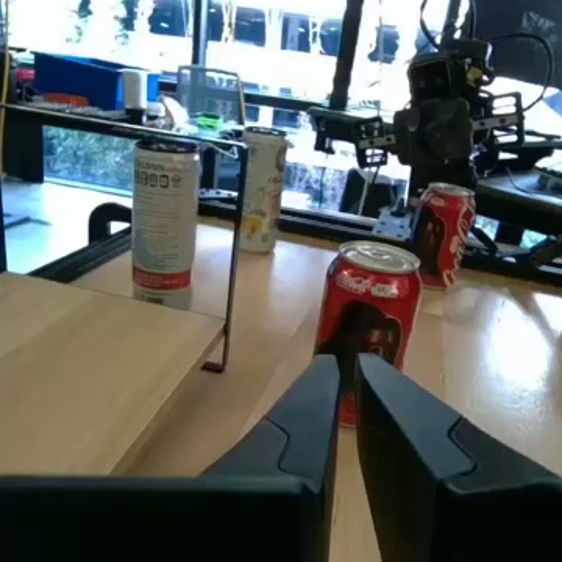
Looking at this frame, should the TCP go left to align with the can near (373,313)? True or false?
false
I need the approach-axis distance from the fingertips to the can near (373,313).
19.8 cm
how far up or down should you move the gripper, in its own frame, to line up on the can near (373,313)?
down 6.9 cm
